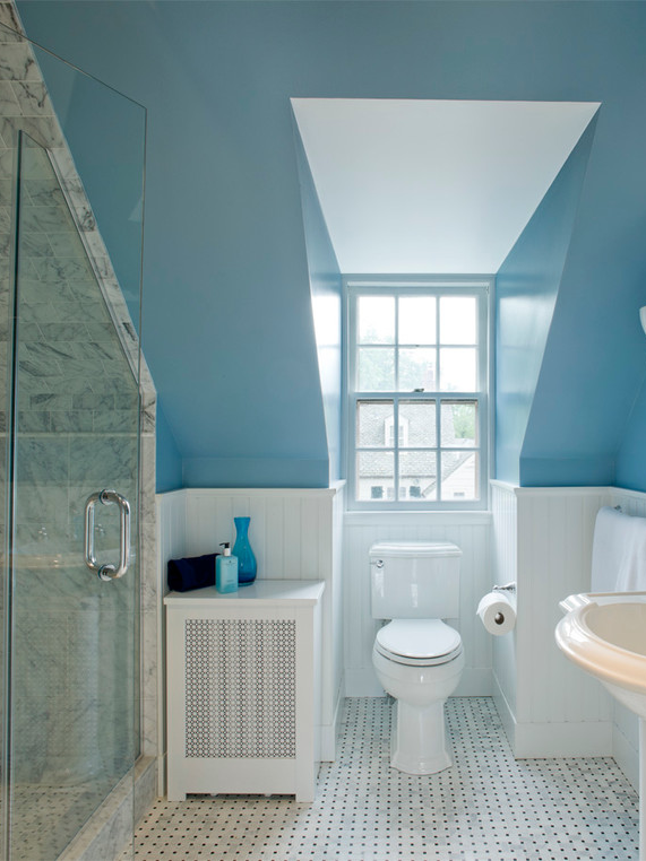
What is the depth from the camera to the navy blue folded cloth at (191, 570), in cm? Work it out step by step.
Edge pixels: (166, 577), (216, 570)
Actual size across the line of sight ≈ 19.2 cm
Apparent size = √((216 − 166)² + (577 − 570)²) = 50 px
Focal length ≈ 580 px
Depth = focal length × actual size / apparent size = 580 × 19.2 / 50 = 222.7 cm
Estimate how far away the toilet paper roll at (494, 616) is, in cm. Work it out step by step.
Edge pixels: (496, 590), (496, 636)
Actual size across the line of sight ≈ 18.1 cm
Apparent size = 636 − 590 = 46 px
Depth = focal length × actual size / apparent size = 580 × 18.1 / 46 = 228.2 cm
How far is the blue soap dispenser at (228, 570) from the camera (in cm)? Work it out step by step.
Edge pixels: (227, 542), (227, 593)
Actual size across the line of sight ≈ 19.8 cm
Apparent size = 593 − 542 = 51 px
Depth = focal length × actual size / apparent size = 580 × 19.8 / 51 = 225.2 cm
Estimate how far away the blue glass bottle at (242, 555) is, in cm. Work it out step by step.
Edge pixels: (238, 516), (247, 584)
Actual size across the line of sight ≈ 28.0 cm
Apparent size = √((247 − 238)² + (584 − 516)²) = 69 px
Depth = focal length × actual size / apparent size = 580 × 28.0 / 69 = 235.4 cm
